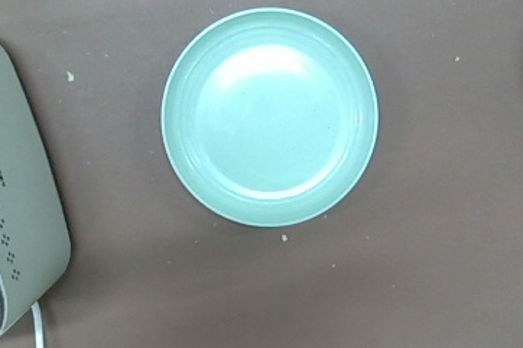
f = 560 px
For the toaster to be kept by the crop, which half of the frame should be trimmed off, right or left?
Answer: right
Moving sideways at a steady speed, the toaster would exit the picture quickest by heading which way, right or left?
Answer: left
